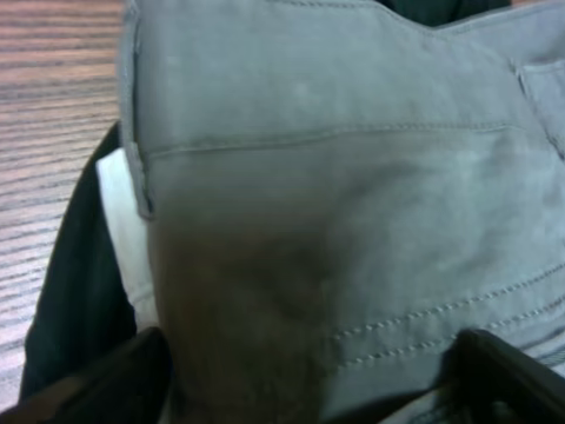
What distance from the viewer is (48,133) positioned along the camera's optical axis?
14.0 cm

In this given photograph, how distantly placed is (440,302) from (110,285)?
105 mm

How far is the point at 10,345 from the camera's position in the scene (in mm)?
128

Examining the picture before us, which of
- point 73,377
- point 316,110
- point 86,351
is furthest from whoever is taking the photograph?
point 86,351

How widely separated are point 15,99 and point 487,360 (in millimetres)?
164

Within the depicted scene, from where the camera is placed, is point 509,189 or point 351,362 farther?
point 509,189

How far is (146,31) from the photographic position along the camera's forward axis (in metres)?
0.086

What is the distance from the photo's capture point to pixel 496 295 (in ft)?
0.303

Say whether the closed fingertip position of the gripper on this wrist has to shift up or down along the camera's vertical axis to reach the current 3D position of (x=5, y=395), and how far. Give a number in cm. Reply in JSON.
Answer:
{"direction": "down", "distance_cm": 2.2}

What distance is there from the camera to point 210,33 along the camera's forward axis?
8.7cm

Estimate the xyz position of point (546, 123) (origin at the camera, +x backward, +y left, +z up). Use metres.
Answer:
(-0.131, -0.097, 0.033)

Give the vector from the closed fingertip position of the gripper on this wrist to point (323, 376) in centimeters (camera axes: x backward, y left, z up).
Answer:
(1.3, -0.1, -0.1)

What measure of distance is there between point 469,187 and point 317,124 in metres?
0.044

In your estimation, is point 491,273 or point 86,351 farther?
point 86,351

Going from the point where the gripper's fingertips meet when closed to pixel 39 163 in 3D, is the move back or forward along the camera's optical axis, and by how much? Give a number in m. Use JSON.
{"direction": "forward", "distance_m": 0.043}

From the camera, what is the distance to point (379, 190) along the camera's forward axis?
8.9cm

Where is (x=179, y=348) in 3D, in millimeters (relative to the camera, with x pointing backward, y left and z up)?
(-84, 22, -29)

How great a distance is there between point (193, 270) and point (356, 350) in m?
0.039

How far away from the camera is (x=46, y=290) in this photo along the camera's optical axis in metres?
0.130

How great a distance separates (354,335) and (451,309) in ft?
0.083

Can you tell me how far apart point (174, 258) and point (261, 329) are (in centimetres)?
2.4

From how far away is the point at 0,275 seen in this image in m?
0.130

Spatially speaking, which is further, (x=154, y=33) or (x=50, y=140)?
(x=50, y=140)

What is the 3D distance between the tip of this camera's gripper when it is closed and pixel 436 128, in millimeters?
65

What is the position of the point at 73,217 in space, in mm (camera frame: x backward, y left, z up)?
(-133, 69, -2)

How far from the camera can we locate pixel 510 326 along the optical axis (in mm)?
92

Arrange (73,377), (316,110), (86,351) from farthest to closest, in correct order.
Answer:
(86,351) → (316,110) → (73,377)
